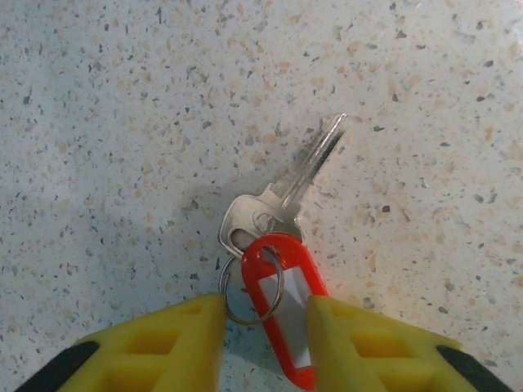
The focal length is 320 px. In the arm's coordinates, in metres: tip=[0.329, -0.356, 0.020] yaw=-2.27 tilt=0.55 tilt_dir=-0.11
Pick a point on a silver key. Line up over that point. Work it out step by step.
Silver key: pixel (282, 196)
Spot straight below the gripper: (267, 310)
Offset right in the image: about 0.003 m
Offset up in the image: about 0.034 m
Image right, in the arm's axes = (cos(yaw), sin(yaw)) = (cos(-2.27), sin(-2.27)) = (-0.644, -0.765)
Image up, in the arm's axes = (-sin(yaw), cos(yaw)) = (0.765, -0.644)
Move = offset right * image right + offset up * image up = 0.003 * (-0.644, -0.765) + 0.034 * (0.765, -0.644) = (0.024, -0.024) m
Target = tip + move = (0.329, -0.356) + (0.024, -0.024) = (0.353, -0.380) m
Distance to move = sqrt(0.024^2 + (-0.024)^2) = 0.034 m
Lined up before moving (within 0.02 m)? 0.034 >= 0.02, so no
